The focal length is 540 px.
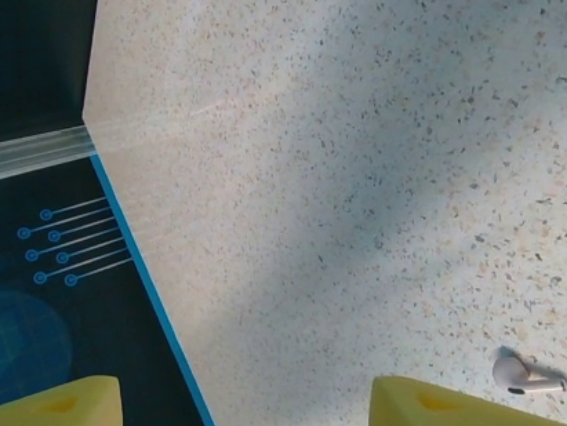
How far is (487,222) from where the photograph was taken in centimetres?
26.3

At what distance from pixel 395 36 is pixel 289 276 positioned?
0.701 ft

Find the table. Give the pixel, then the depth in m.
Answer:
[346,73], 0.311 m

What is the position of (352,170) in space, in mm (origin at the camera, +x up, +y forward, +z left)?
(26, 331, -41)

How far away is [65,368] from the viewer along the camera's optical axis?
0.719 m

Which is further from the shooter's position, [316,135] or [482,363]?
[316,135]

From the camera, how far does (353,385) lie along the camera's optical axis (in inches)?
15.64

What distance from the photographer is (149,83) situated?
551mm

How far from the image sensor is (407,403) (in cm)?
8.0

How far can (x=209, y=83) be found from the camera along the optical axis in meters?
0.447

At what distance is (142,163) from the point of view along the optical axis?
0.636 meters

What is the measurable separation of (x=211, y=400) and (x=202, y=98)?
1.288 ft

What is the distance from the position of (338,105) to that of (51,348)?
58.8 cm

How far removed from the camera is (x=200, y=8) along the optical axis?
0.423 metres

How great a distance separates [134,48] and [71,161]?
358 millimetres

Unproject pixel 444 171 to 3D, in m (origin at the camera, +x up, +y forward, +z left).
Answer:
(0.021, 0.275, -0.080)

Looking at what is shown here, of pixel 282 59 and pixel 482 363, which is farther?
pixel 282 59

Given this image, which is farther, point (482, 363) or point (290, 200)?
point (290, 200)
